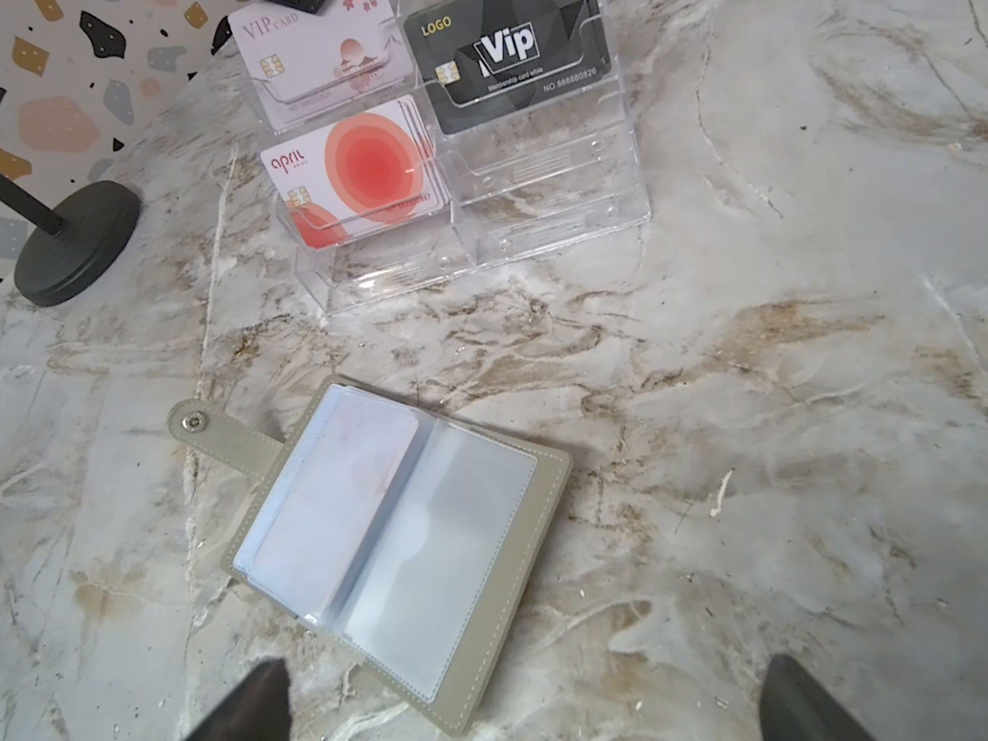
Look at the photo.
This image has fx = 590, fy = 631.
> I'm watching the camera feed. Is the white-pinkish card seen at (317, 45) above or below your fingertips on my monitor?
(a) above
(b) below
a
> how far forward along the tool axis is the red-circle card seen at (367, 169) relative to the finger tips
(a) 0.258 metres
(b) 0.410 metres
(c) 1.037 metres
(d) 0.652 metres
a
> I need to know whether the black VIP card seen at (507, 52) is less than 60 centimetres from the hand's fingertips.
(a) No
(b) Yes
b
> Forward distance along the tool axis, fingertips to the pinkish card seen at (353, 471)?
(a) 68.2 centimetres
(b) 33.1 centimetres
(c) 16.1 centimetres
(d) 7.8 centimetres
c
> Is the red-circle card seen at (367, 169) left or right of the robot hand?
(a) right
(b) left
b
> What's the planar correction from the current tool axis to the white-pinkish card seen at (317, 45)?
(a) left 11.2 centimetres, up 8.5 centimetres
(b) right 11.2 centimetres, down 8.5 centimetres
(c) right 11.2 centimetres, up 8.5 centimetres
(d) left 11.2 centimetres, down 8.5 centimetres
a
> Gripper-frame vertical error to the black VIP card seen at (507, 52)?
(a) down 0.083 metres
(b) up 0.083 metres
b
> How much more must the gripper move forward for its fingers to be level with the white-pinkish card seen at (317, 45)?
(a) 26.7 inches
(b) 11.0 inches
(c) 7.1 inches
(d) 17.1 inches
b
